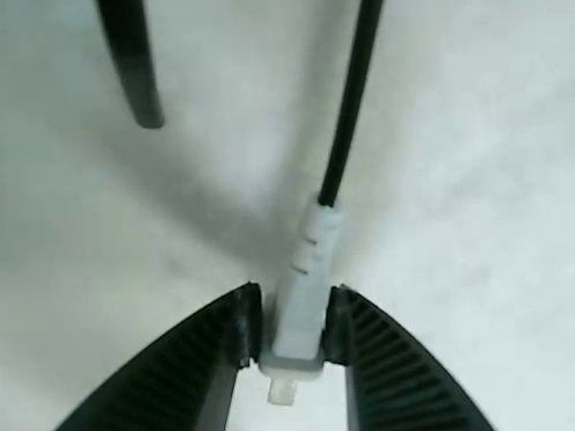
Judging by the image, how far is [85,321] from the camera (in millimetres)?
144

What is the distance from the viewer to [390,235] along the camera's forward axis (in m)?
0.113

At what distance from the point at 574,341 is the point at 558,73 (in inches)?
2.97

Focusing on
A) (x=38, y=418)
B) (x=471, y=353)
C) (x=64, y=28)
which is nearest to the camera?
(x=64, y=28)

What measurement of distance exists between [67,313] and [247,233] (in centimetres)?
6.1

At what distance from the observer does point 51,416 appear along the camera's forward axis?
0.599ft

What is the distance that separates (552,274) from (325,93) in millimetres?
67

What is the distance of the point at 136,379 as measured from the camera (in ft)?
0.316

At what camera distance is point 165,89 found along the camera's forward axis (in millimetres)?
96

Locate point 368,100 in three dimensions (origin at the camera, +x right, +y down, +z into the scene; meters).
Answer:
(0.014, -0.020, 0.093)

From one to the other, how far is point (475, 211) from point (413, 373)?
0.035 m

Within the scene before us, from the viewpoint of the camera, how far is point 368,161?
101 mm

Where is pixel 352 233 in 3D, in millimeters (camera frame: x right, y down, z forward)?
(14, 4, 113)

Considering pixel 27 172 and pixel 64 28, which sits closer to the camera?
pixel 64 28

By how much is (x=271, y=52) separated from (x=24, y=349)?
12.1 cm

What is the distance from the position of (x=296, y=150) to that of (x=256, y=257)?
3.1cm

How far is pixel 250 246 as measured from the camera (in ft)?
0.391

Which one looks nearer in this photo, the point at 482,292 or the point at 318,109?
the point at 318,109

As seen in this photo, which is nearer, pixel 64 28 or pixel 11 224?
pixel 64 28

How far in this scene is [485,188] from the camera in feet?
0.336

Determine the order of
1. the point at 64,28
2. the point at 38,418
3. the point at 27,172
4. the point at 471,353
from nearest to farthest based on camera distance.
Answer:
the point at 64,28 < the point at 27,172 < the point at 471,353 < the point at 38,418

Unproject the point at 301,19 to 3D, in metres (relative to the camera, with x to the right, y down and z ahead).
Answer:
(0.002, -0.031, 0.085)

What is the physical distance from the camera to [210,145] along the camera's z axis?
0.336 feet
